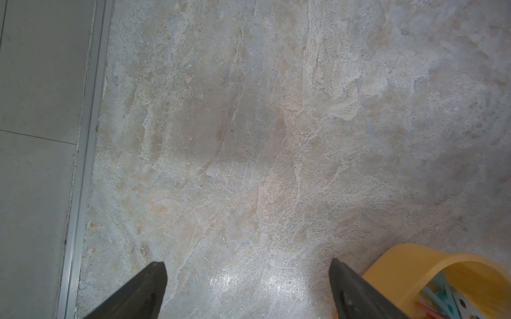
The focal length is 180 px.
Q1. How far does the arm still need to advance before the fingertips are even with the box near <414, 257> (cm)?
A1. 5.5 centimetres

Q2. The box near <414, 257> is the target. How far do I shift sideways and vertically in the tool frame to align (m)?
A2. right: 0.161 metres, down: 0.065 metres

